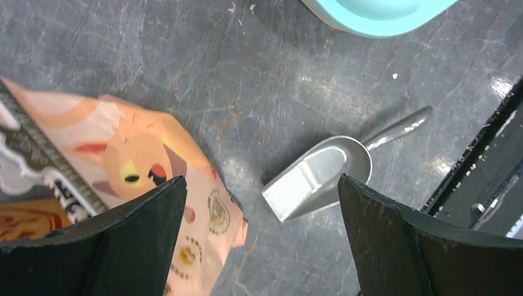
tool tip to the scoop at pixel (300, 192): 21.6 cm
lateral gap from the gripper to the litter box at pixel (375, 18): 10.4 cm to the right
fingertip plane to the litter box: 16.9 cm
